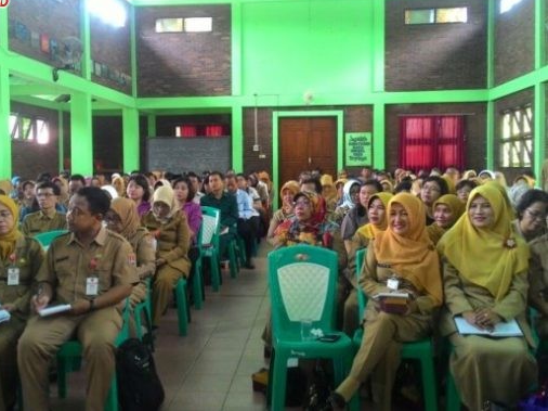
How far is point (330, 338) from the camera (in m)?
3.125
